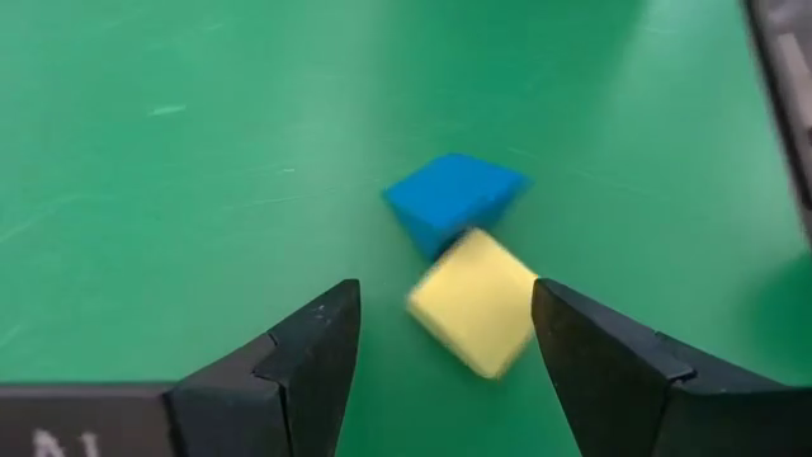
Tell me whether the hand should shift up or down, as the wrist camera sees it, to point at the blue block at 451,199.
(A) down
(B) up
(B) up
After going 9.7 mm forward, am I still short of the blue block at 451,199?
(A) No
(B) Yes
(B) Yes
How far is the yellow block at 475,302 from the end effector fingertips?
8 mm
How far across, left or right, is the blue block at 451,199 from the jaws?
2 mm to the right
